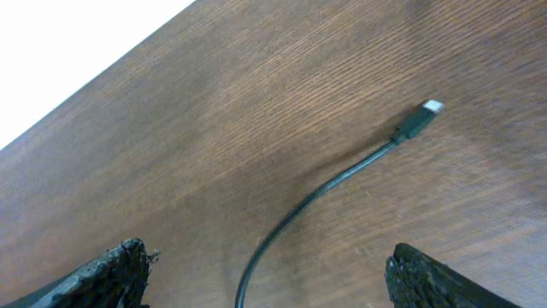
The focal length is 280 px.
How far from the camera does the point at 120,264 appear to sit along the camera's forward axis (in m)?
0.078

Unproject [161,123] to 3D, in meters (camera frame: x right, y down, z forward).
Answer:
(-0.089, -0.024, 0.227)

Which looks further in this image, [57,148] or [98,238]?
[57,148]

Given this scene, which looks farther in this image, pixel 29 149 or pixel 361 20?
pixel 29 149

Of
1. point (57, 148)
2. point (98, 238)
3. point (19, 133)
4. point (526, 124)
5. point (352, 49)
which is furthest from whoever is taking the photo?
point (19, 133)

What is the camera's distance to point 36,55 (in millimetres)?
223

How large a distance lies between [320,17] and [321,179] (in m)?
0.111

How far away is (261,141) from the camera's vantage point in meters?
0.191

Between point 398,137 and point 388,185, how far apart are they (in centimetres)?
2.8

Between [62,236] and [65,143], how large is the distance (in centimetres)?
8.8

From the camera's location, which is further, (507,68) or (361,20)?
(361,20)

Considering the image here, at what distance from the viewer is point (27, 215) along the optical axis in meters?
0.270

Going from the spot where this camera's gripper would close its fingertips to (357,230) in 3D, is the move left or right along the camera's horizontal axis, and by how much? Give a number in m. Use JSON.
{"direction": "right", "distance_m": 0.050}

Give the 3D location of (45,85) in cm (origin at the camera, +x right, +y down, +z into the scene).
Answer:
(-20.7, -6.2, 25.2)

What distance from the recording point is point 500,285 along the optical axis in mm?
133

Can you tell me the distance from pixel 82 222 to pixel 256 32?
21.9 cm

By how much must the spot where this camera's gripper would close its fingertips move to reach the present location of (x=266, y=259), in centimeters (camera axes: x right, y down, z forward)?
(-0.3, 3.3, 8.2)

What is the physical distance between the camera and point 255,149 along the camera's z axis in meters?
0.192

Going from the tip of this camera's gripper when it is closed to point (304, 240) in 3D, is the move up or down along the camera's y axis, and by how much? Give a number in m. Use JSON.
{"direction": "down", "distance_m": 0.019}

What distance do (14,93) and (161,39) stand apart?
14.3 cm

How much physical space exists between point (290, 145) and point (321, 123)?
2.5 cm

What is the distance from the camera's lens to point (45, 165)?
27.3cm

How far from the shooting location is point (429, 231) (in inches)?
5.79

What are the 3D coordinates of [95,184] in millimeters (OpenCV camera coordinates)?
(-155, 28, 243)

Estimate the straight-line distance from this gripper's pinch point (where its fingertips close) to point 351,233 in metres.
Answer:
0.082

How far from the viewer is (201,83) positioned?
0.717 feet

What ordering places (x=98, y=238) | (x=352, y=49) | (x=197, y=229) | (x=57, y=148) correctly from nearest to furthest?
1. (x=352, y=49)
2. (x=197, y=229)
3. (x=98, y=238)
4. (x=57, y=148)
